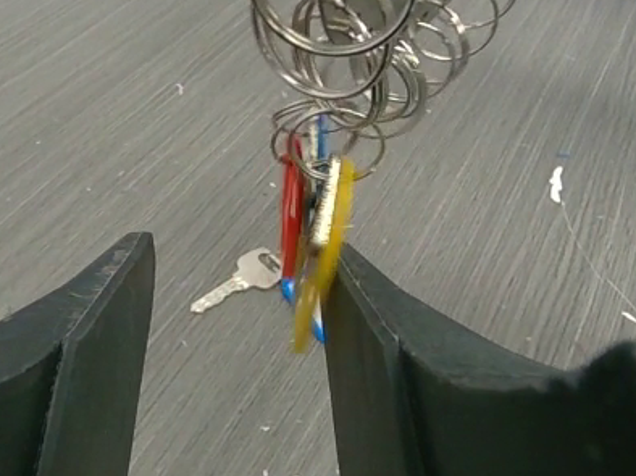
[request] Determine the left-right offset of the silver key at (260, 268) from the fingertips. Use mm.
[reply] 10 millimetres to the right
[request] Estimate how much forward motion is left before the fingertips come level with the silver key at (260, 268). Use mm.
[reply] 89 millimetres
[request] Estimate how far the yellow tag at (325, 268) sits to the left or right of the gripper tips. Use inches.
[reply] 0.7 inches to the right
